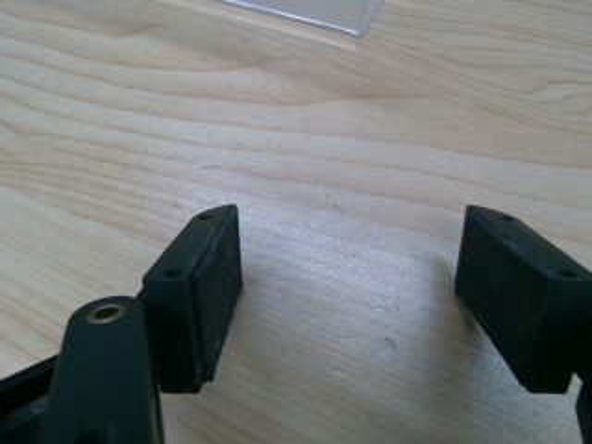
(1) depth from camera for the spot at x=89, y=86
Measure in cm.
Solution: 14.9 cm.
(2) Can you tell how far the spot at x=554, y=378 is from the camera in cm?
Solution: 6.8 cm.
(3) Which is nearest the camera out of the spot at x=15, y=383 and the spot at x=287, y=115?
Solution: The spot at x=15, y=383.
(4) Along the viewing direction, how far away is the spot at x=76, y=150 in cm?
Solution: 13.5 cm.
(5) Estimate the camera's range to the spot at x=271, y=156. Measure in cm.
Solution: 13.0 cm.
